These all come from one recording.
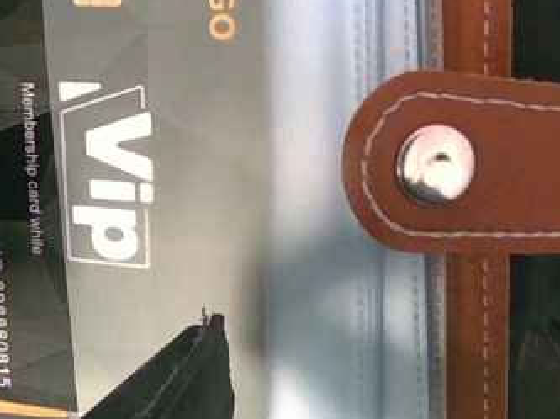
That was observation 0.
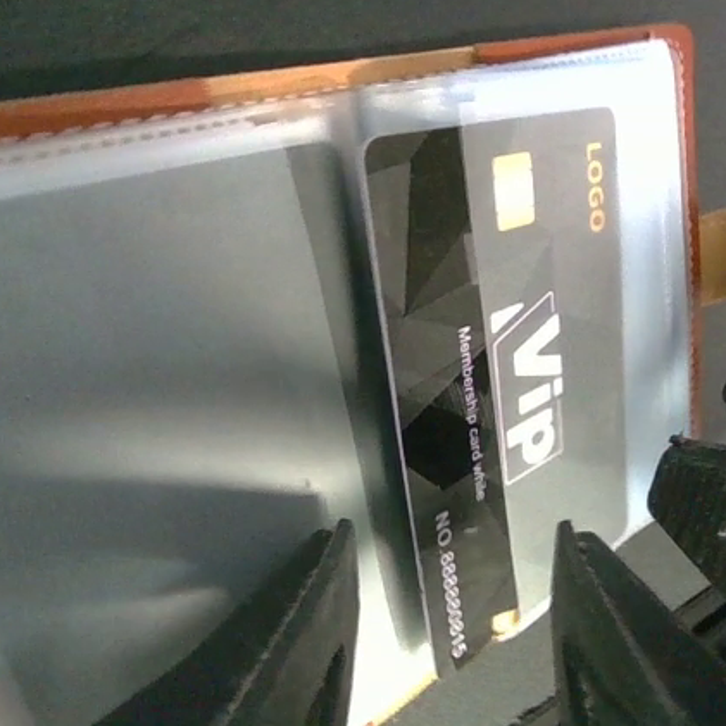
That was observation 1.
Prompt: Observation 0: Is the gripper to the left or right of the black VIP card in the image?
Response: Right

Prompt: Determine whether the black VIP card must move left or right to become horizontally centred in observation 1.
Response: Left

